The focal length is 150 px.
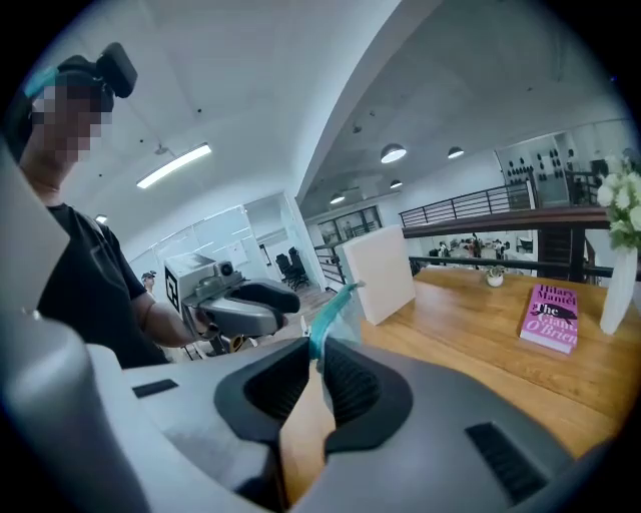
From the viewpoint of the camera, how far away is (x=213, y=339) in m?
0.173

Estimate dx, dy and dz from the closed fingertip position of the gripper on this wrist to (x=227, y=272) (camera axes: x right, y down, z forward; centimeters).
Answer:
(-13.0, -3.7, 9.7)

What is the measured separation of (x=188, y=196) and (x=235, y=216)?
3.586ft

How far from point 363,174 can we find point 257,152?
386.3 cm

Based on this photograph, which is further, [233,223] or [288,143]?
[233,223]

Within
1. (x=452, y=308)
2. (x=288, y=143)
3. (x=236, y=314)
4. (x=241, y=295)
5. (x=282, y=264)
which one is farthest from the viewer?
(x=282, y=264)

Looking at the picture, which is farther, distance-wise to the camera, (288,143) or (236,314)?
(288,143)

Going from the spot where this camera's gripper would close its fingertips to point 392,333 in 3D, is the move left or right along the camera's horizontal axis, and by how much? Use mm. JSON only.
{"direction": "right", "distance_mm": 252}

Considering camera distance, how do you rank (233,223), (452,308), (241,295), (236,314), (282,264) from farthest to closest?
1. (282,264)
2. (233,223)
3. (452,308)
4. (241,295)
5. (236,314)

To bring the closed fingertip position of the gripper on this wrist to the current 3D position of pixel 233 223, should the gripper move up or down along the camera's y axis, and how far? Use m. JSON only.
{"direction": "up", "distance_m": 0.776}

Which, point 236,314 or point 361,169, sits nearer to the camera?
point 236,314

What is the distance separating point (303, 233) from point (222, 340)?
2940 mm

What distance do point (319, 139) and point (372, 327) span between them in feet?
5.735

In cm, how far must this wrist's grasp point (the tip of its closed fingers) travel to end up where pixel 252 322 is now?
7.2

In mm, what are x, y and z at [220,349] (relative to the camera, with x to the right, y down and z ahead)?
(-144, 127, 178)

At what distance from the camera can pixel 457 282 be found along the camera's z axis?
20.84 inches

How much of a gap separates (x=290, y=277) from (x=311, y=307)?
183.1cm

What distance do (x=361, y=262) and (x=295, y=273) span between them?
3.880 metres

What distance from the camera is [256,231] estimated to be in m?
4.889

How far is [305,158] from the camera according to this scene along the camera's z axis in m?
1.830

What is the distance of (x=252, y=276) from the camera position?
2.763 metres

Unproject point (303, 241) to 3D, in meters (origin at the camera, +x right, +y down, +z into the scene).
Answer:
(-0.331, -0.398, 3.046)

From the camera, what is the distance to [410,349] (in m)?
0.366

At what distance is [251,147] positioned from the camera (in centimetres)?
248.4

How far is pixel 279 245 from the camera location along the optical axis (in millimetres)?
5338

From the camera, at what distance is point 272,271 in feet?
17.457

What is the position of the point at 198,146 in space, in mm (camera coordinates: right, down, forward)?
(-1536, -1454, 1326)
